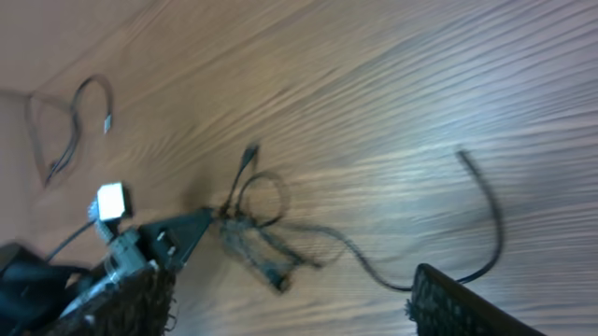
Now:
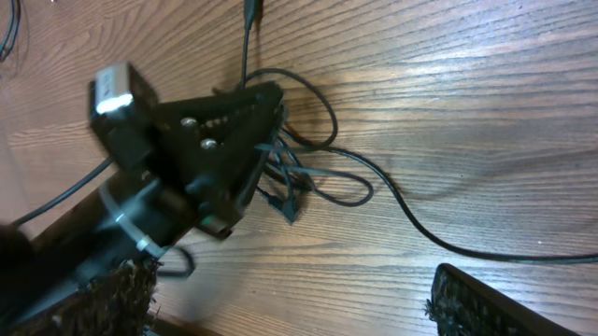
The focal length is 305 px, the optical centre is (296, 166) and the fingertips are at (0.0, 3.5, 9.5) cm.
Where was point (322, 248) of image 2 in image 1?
[308, 307]
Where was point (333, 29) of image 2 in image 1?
[304, 146]
